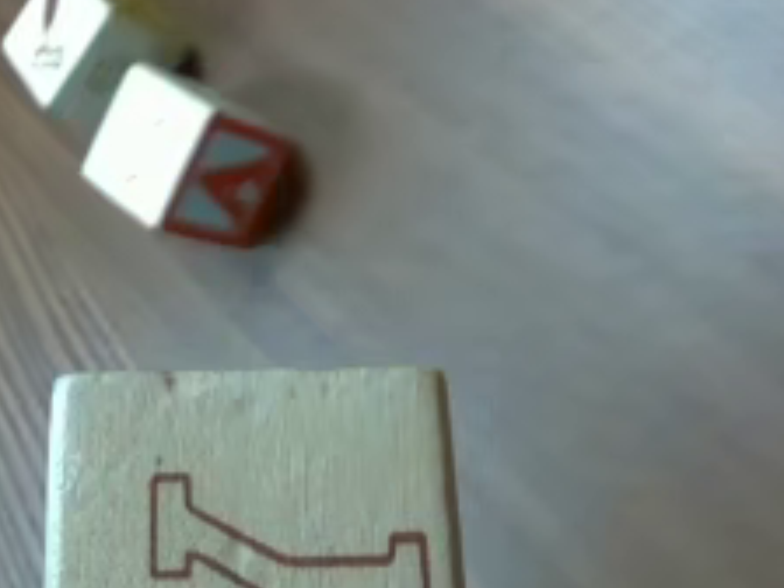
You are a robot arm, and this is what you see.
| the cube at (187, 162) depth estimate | 24.3cm |
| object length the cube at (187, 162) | 4.4cm |
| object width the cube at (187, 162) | 3.0cm |
